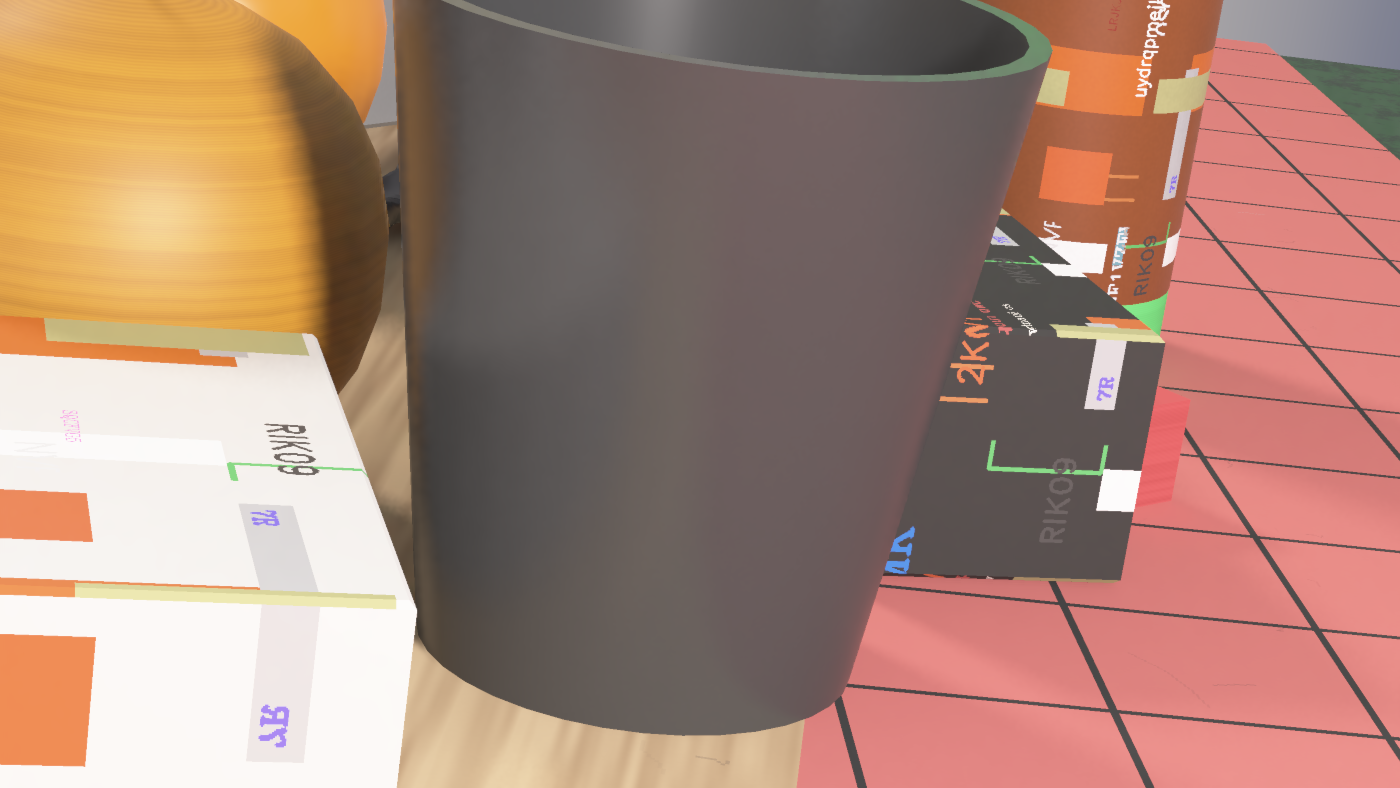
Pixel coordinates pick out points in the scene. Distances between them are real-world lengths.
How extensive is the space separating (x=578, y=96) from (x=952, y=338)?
0.065 metres

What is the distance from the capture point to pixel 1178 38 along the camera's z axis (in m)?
0.566

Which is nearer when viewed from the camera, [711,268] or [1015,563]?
[711,268]

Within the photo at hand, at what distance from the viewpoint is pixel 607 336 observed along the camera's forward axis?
0.382 metres

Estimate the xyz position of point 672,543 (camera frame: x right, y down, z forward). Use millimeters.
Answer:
(-3, 19, 393)

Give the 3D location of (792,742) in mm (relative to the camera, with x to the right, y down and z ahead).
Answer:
(12, 45, 409)

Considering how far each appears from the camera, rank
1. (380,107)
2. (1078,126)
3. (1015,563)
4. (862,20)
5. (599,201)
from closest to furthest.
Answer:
(599,201) < (862,20) < (1015,563) < (1078,126) < (380,107)

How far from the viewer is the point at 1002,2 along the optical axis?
1.848ft

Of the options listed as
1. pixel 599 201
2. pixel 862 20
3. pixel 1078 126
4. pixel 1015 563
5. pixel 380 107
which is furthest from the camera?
pixel 380 107

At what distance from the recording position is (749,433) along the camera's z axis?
1.271ft

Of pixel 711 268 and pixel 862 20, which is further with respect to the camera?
pixel 862 20

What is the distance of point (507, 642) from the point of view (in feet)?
1.330

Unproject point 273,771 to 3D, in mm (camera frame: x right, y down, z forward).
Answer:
(-46, 40, 338)

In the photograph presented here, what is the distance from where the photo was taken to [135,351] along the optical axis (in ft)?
1.323

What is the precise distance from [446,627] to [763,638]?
0.140ft

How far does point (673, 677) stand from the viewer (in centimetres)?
40.2

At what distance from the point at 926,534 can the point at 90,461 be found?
0.490ft

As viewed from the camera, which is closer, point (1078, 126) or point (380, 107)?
point (1078, 126)

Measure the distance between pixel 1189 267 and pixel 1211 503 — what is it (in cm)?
15.8

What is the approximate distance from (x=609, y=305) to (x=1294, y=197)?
40.5cm

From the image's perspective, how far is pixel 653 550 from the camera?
1.291ft

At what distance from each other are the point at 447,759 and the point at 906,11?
0.405 ft

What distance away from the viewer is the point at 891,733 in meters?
0.416
